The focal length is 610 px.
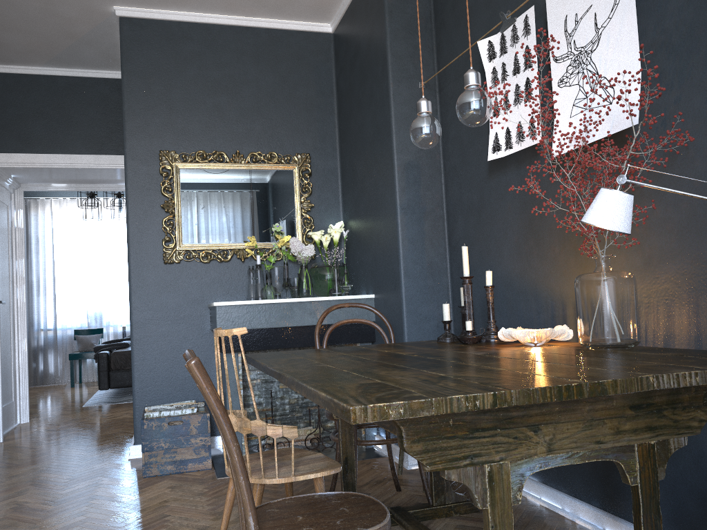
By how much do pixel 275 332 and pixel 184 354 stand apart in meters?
2.17

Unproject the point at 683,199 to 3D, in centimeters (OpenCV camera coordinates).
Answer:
(103, -24, 190)

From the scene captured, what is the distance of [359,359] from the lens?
2.01 m

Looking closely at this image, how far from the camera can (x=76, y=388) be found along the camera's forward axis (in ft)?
27.6

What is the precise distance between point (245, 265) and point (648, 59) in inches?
115

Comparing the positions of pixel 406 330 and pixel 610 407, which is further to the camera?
pixel 406 330

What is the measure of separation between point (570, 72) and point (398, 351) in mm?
1207

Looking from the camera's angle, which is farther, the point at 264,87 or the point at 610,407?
the point at 264,87

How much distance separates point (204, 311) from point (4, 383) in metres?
2.32

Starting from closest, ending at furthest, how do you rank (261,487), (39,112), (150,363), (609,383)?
(609,383), (261,487), (150,363), (39,112)

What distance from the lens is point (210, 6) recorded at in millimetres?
4180

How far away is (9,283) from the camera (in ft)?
18.1

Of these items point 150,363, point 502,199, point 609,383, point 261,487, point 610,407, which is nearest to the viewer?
point 609,383

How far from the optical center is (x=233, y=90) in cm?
433

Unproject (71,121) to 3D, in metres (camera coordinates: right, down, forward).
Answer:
(-2.34, -1.27, 5.08)

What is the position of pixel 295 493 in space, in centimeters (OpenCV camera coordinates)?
(-29, 107, 301)

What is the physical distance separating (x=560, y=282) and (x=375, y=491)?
133cm

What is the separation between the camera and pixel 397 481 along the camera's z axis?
2930mm

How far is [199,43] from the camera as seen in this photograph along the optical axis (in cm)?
429

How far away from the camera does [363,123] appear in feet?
13.0

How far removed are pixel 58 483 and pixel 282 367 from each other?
2312 mm

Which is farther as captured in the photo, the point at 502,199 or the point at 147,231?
the point at 147,231

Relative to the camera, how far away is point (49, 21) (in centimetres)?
426
